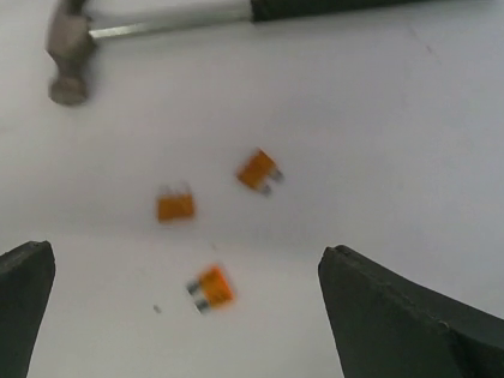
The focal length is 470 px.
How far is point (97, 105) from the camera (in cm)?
25.8
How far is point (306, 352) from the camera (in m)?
0.220
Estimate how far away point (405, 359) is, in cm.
9.3
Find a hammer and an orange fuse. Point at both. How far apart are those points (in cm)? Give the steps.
Hammer: pixel (76, 35), depth ~ 24.9 cm
Orange fuse: pixel (259, 169), depth ~ 24.0 cm
Offset across the image ~ 12.0 cm
Depth offset = 24.9 - 24.0 = 0.9 cm
Total distance = sqrt(offset across the image**2 + depth offset**2) = sqrt(12.0**2 + 0.9**2) = 12.0 cm
